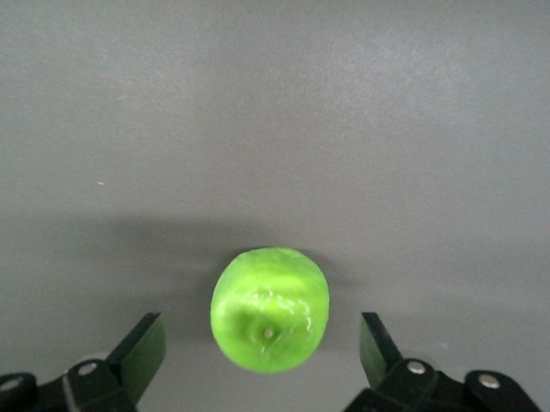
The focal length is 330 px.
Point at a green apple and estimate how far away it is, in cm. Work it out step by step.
Pixel: (270, 299)
Edge pixels: (210, 310), (328, 310)
Size in pixels = 328 − 210 = 118 px
True size ≈ 6.9 cm
Distance from the camera = focal length × true size / size in pixels = 330 × 6.9 / 118 = 19.3 cm
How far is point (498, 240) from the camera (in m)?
0.245
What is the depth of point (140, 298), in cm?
25.4
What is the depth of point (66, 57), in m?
0.230
